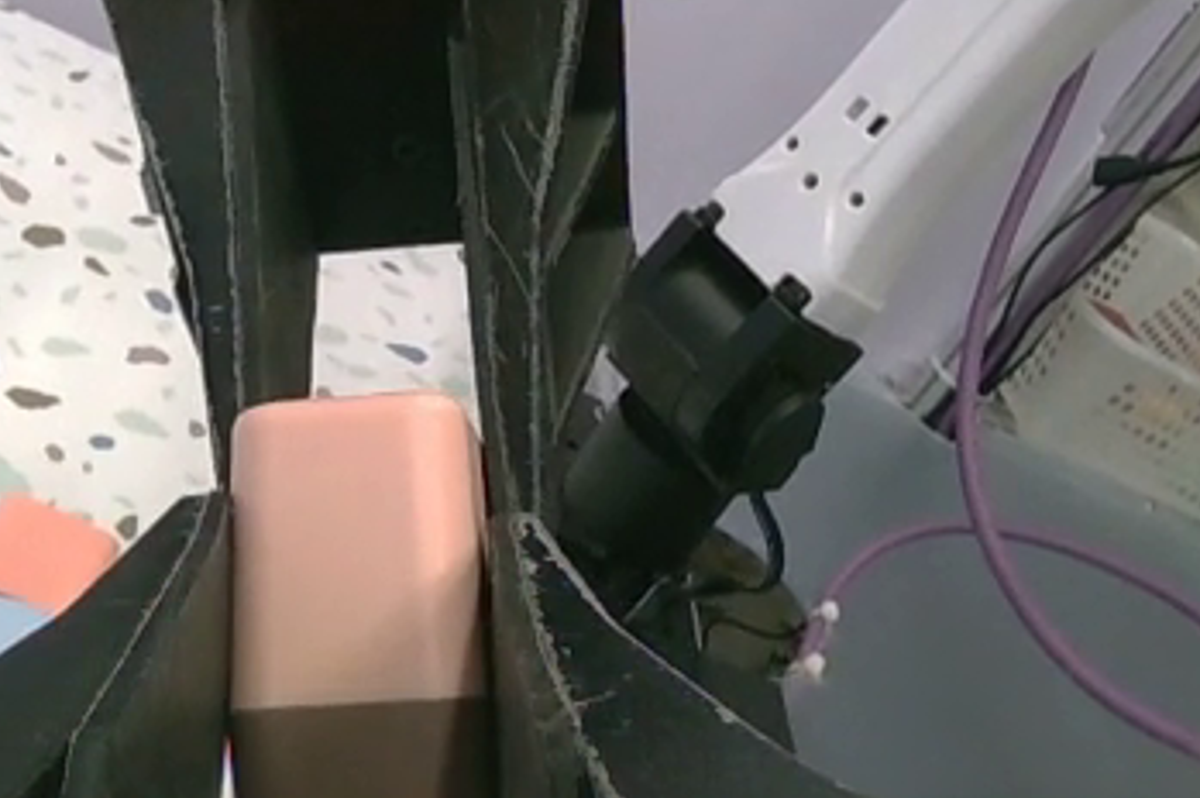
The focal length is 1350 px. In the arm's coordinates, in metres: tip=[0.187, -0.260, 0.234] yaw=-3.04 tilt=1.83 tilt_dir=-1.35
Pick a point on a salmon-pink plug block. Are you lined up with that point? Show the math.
Salmon-pink plug block: at (36, 555)
Going straight down, the gripper lands at: (360, 531)
Offset right in the image ≈ -0.027 m
Offset up in the image ≈ 0.189 m
Image right, in the arm's axes = (cos(yaw), sin(yaw)) = (cos(-3.04), sin(-3.04)) = (-0.995, -0.101)
Image up, in the arm's axes = (-sin(yaw), cos(yaw)) = (0.101, -0.995)
Move = offset right · image right + offset up · image up = -0.027 · (-0.995, -0.101) + 0.189 · (0.101, -0.995) = (0.046, -0.185) m
New position = tip + move = (0.187, -0.260) + (0.046, -0.185) = (0.233, -0.445) m
Length of the move = √(0.046² + (-0.185)²) = 0.191 m
Lined up (within 0.02 m)? 0.191 ≥ 0.02, so no
